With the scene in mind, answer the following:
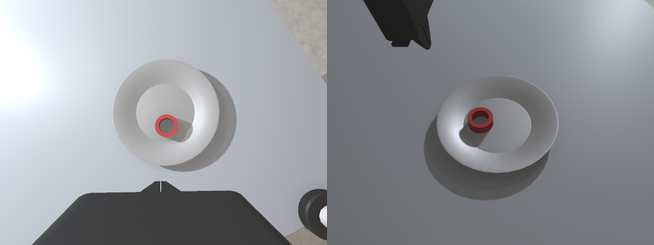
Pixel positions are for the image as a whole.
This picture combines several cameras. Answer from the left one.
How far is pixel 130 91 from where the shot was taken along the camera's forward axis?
34.7 cm

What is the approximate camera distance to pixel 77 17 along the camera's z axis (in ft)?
1.259

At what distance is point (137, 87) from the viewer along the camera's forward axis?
0.349 metres

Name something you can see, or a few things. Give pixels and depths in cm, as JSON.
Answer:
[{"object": "plate", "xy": [160, 98], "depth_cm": 35.0}]

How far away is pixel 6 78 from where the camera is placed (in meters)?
0.382

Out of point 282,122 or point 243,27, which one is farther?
point 243,27

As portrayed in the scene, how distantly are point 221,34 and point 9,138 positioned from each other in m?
0.548

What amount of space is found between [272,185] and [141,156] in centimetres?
27.8

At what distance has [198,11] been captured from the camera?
1.199 feet

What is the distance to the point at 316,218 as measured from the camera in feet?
0.972

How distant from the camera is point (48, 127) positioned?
14.39 inches

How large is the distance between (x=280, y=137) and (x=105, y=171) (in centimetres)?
38.4

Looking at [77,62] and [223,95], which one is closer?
[223,95]

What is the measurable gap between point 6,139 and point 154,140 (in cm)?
34.9

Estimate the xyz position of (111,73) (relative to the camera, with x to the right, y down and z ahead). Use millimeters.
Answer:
(-122, -115, 367)

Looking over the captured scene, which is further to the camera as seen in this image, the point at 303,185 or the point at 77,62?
the point at 77,62

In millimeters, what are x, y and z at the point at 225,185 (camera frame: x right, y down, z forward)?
(129, 134, 330)

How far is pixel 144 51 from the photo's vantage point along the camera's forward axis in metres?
0.366
